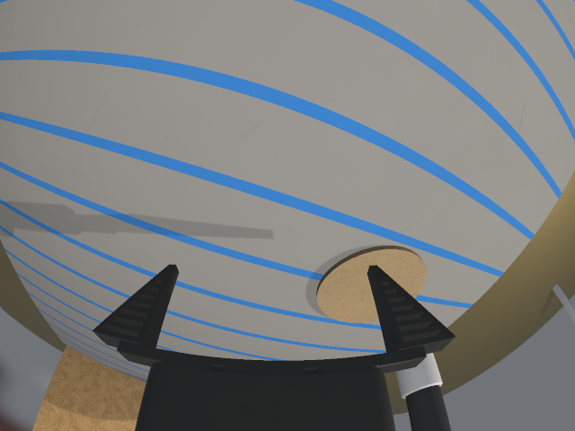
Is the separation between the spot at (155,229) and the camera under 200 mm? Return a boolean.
true
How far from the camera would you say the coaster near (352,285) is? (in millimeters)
about 175 mm
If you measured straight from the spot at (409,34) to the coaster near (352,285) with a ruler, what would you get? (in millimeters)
about 167 mm
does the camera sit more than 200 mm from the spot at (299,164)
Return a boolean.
false
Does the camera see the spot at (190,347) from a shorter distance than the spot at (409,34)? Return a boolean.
false
